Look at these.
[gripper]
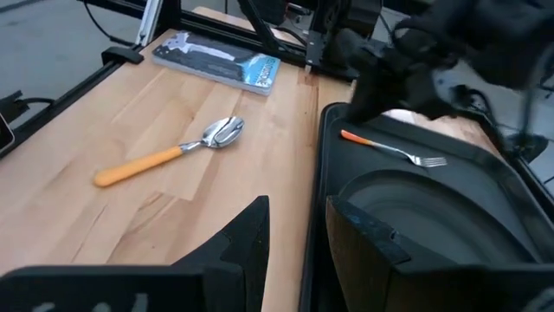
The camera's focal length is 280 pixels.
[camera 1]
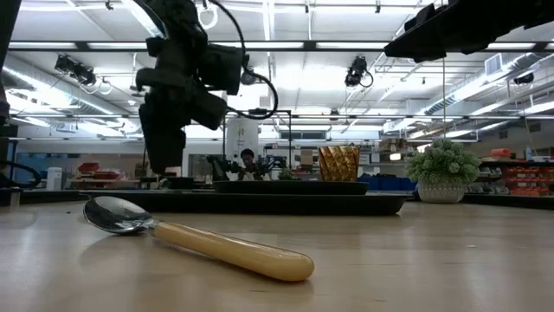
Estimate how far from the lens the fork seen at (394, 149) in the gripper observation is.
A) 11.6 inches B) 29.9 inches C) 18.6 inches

C)

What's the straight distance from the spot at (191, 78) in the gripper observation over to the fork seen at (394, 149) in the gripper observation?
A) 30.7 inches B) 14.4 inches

B)

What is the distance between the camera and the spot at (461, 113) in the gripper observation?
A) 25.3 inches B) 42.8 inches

A)

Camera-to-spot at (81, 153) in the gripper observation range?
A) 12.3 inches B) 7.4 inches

A)

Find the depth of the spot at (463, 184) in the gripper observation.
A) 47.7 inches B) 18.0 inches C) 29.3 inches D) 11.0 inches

B)

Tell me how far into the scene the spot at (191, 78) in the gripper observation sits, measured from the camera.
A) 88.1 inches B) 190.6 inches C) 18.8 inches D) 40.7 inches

C)

